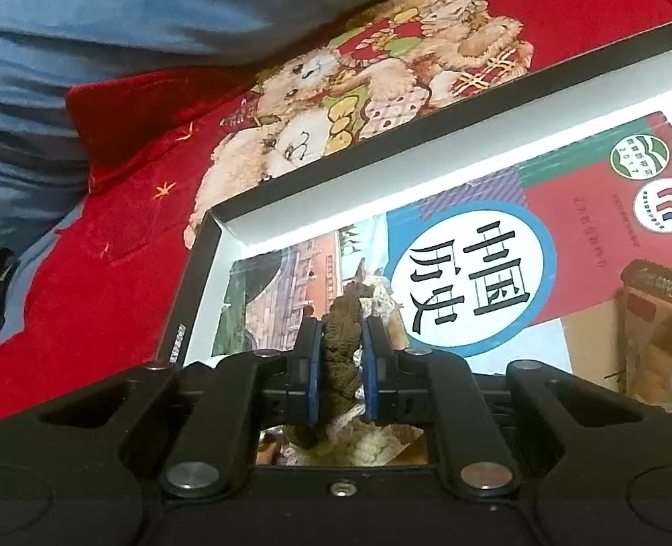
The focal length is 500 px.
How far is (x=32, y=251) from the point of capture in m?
0.553

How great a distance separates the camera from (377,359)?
105mm

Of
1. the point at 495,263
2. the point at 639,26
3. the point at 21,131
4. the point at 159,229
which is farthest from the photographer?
the point at 21,131

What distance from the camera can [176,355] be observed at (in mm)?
252

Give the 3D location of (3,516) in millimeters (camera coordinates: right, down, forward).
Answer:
(-39, 31, 45)

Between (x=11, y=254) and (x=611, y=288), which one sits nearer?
(x=611, y=288)

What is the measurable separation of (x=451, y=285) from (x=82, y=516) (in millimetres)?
189

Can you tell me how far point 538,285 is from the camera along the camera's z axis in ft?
0.636

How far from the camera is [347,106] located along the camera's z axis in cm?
38.1

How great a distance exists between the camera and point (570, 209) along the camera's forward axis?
20.5 cm

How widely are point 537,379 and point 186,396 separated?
6.3 centimetres

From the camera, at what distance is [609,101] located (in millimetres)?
218

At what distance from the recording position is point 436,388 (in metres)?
0.084

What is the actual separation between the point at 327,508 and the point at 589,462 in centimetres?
3.4

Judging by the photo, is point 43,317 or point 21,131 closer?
point 43,317

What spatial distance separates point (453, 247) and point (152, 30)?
0.406 metres

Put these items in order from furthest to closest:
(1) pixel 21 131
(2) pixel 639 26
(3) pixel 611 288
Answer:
(1) pixel 21 131 → (2) pixel 639 26 → (3) pixel 611 288

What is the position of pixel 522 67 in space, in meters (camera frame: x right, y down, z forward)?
(0.125, -0.134, 0.297)

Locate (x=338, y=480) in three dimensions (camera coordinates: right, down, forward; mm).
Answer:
(0, 27, 61)

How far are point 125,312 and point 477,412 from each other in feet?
1.062

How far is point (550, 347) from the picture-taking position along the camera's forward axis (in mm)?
175

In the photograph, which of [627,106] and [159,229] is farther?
[159,229]

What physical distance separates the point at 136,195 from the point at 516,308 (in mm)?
404
